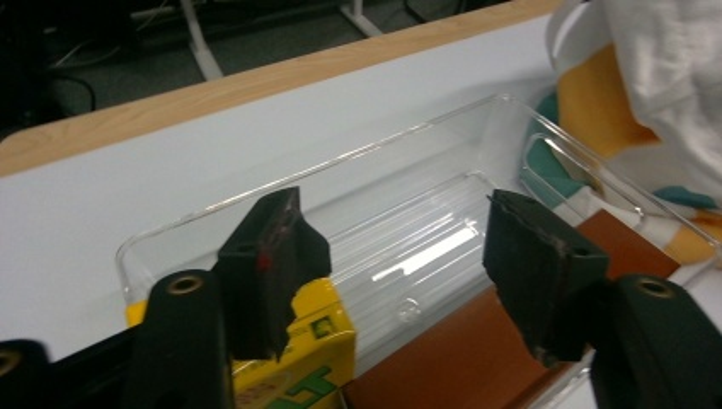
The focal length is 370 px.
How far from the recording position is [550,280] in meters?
0.075

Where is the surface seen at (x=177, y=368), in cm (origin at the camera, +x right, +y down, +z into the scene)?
(-2.5, 2.3, 5.1)

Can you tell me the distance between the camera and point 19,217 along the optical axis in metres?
0.278

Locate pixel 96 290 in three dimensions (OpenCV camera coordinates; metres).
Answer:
(-0.176, 0.057, 0.243)

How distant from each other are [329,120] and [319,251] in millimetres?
274

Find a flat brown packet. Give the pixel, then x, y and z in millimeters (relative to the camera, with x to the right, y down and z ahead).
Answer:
[443,362], at (36, 69, 161)

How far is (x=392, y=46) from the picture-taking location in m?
0.494

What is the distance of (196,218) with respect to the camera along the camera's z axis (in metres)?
0.186

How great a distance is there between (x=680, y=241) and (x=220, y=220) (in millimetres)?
300

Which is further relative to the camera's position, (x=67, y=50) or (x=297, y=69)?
(x=67, y=50)

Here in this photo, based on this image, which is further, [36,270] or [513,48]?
[513,48]

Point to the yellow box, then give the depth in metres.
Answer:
(310, 353), 0.113 metres

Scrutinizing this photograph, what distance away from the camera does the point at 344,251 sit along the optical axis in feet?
0.877

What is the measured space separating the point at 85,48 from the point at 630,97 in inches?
81.15

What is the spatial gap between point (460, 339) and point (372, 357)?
7.1 centimetres

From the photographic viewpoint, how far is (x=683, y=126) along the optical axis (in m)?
0.204

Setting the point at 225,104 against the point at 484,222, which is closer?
the point at 484,222

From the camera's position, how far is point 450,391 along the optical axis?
0.504ft

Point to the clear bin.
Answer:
(511, 116)

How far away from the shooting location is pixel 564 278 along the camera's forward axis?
0.235 feet
